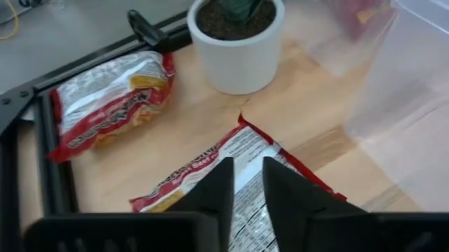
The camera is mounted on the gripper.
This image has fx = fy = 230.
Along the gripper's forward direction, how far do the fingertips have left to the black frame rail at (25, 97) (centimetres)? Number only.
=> 18.5
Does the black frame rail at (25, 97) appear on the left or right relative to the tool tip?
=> left
